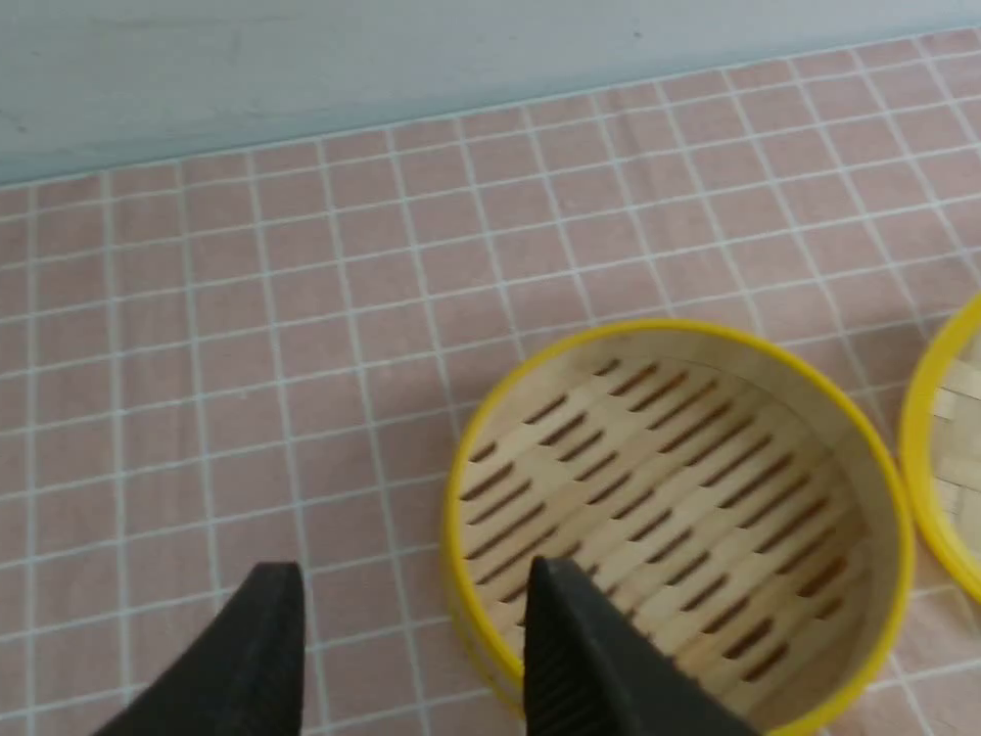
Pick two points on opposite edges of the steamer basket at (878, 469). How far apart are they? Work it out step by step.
Actual span ~ 22.4 cm
Edge pixels: (445, 499), (912, 546)
Span in pixels = sqrt((912 - 445)**2 + (546 - 499)**2) = 469 px
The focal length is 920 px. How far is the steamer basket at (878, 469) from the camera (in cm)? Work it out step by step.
Distance from the camera = focal length * actual span / span in pixels = 920 * 22.4 / 469 = 43.9 cm
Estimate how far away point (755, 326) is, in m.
0.562
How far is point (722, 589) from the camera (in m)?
0.467
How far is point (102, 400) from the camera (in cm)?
54.7
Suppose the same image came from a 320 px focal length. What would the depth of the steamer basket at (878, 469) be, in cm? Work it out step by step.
Distance from the camera = focal length * actual span / span in pixels = 320 * 22.4 / 469 = 15.3 cm
